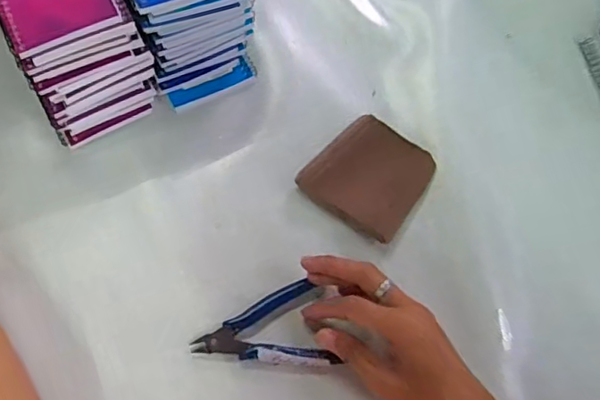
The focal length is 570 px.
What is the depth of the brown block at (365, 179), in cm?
48.2
